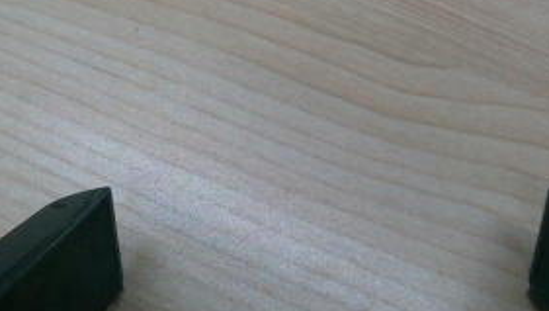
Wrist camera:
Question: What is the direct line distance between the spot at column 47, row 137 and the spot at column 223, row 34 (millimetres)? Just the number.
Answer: 56

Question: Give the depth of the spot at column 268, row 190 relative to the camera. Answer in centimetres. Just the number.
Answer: 10.5

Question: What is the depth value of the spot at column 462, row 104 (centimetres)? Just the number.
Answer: 11.3

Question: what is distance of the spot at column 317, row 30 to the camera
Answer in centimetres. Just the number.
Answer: 12.5

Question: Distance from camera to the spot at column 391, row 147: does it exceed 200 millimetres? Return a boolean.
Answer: False

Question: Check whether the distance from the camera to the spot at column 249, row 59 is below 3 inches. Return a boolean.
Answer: False

